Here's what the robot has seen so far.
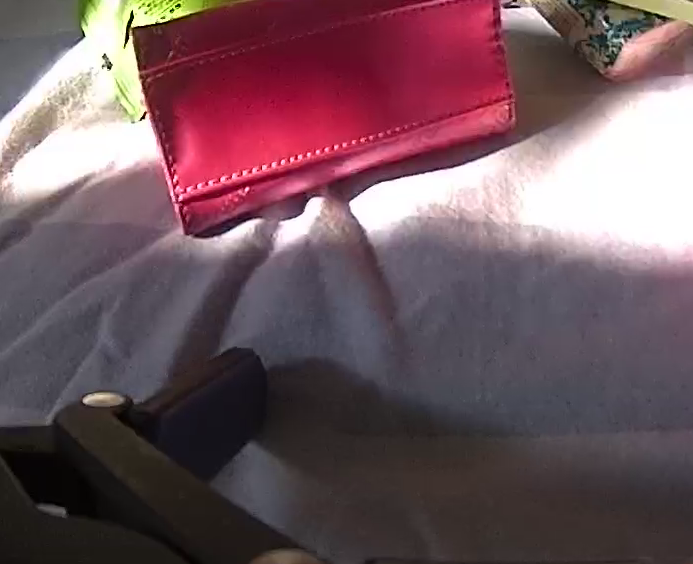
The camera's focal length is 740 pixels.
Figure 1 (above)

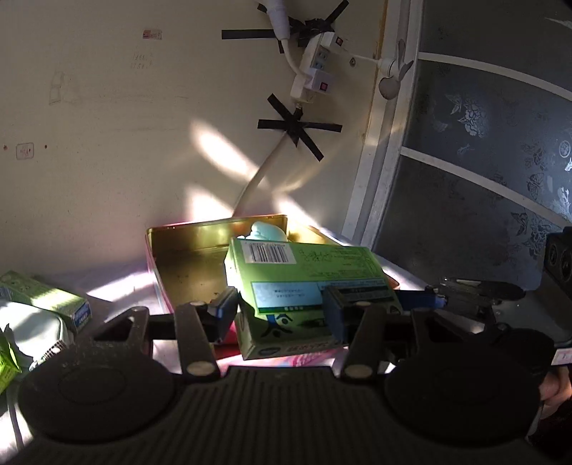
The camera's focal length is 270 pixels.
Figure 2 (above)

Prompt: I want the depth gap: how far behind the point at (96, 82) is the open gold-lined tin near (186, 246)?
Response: From the camera, the open gold-lined tin near (186, 246) is more distant than the point at (96, 82) by 19.4 centimeters.

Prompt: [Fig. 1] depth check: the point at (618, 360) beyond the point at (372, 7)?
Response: no

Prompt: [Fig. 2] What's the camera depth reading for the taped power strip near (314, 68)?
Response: In camera coordinates, the taped power strip near (314, 68) has a depth of 40.9 centimeters.

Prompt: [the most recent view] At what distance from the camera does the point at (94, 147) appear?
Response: Seen from the camera, the point at (94, 147) lies at a depth of 31.8 centimeters.

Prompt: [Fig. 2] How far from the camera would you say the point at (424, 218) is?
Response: The depth at the point at (424, 218) is 62.2 centimeters.

